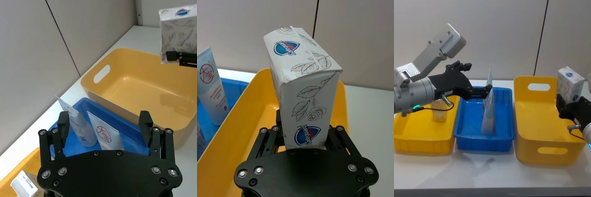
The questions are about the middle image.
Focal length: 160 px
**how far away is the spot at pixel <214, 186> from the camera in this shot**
226 millimetres.

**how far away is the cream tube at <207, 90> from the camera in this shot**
309 millimetres.

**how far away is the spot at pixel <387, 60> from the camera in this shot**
457 millimetres.

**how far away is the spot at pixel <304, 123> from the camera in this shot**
108 millimetres.

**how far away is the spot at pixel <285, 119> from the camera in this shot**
101 millimetres.

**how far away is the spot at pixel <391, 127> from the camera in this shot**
425 millimetres.

